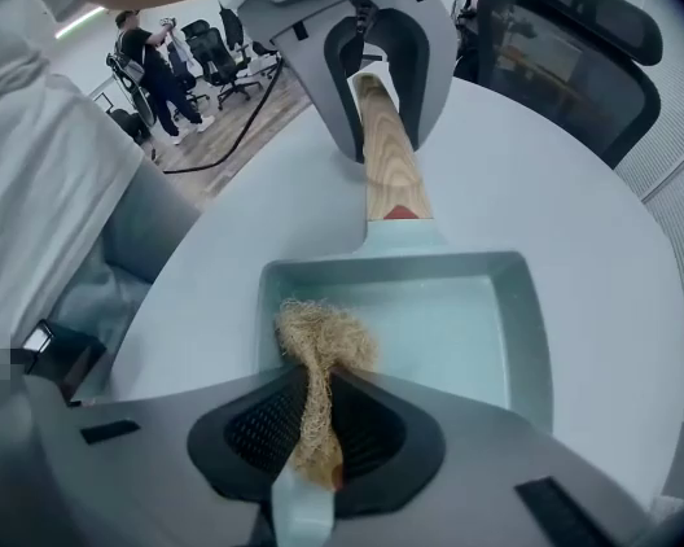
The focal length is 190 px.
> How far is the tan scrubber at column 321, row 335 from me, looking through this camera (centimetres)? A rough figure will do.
11 cm
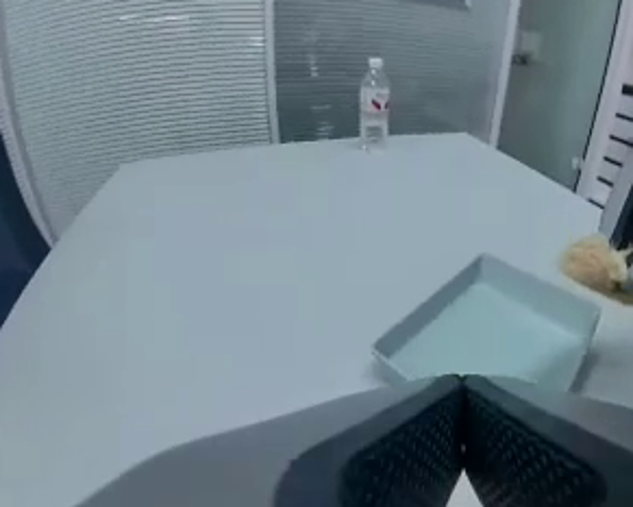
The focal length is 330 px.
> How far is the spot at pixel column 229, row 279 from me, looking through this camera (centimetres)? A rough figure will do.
41 cm
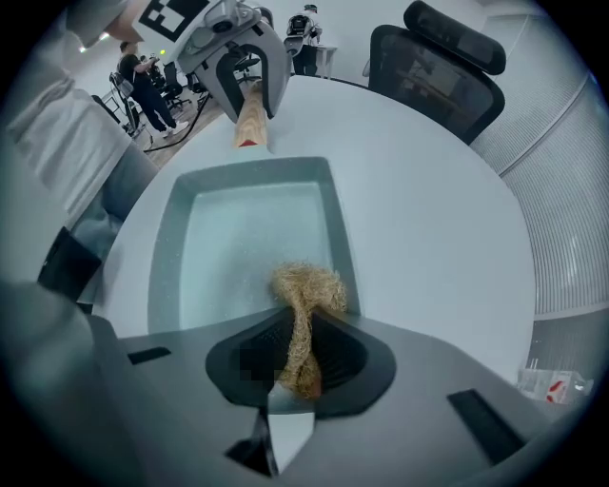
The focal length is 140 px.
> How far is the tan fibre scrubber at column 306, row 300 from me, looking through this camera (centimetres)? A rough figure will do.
11 cm
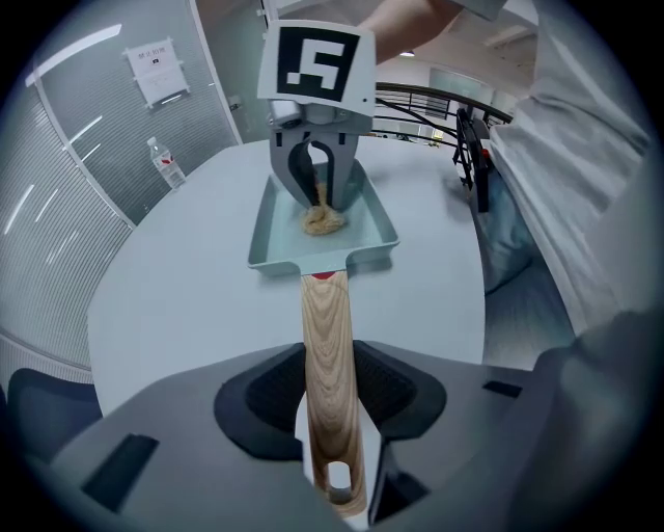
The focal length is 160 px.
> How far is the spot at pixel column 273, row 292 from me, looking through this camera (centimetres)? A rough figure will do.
17 cm
